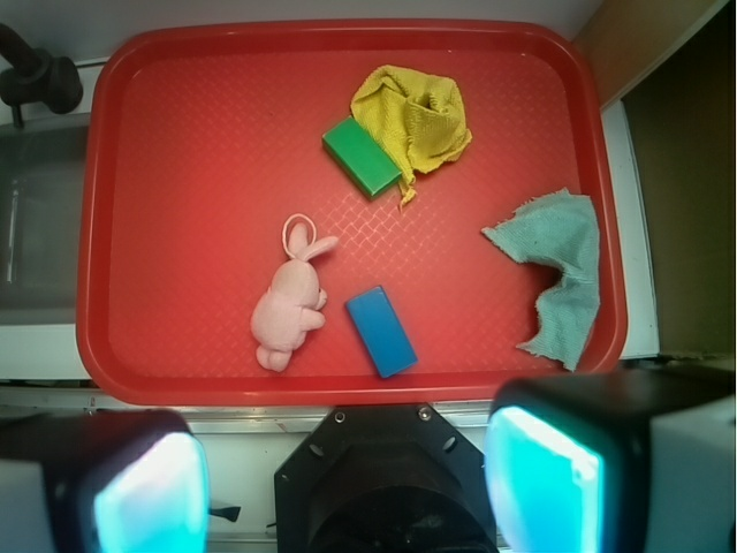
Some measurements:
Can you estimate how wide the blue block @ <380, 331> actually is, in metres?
0.029
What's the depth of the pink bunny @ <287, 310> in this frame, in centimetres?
25.2
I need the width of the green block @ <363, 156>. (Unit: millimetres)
29
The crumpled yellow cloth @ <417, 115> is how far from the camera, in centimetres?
25.6
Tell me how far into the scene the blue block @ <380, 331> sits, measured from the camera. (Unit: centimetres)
26.8
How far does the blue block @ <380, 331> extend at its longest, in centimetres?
6.0
